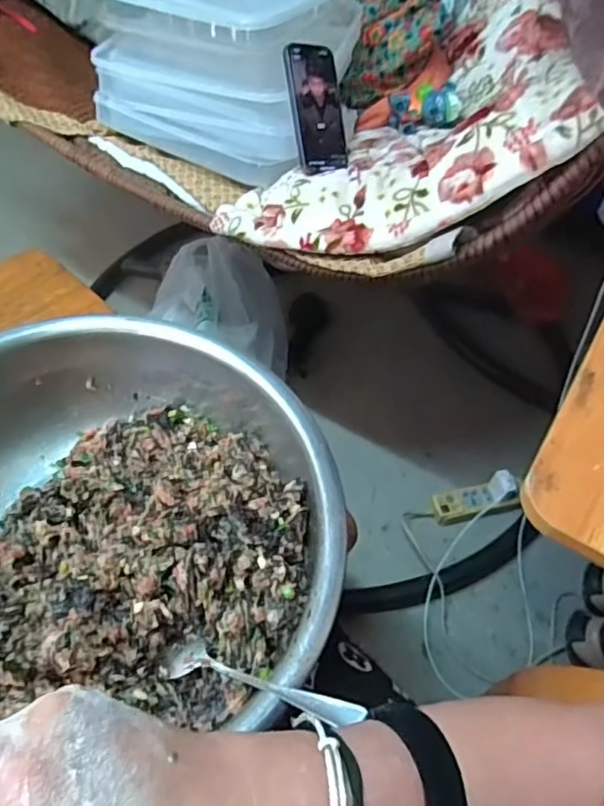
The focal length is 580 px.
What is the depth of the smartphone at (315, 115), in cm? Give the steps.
Opposite edges: (306, 43), (324, 172)
Physical size across the line of sight ≈ 17.3 cm
Size in the image = √((324 - 306)² + (172 - 43)²) = 130 px
Depth = focal length · physical size / size in the image = 580 · 17.3 / 130 = 77.2 cm
